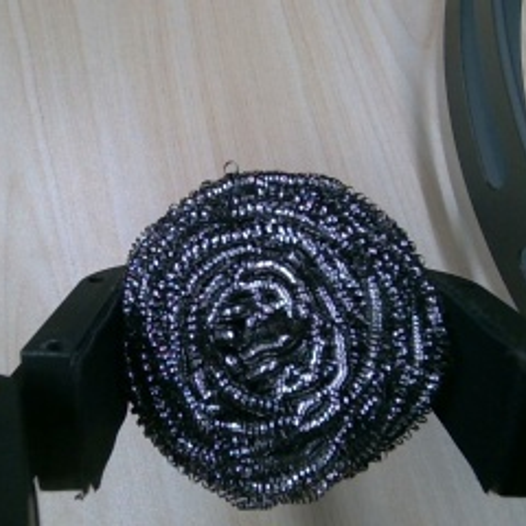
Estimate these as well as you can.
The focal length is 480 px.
(1) Can I get the width of the round steel-wool scourer? Measure in cm. Number only.
Solution: 5.1
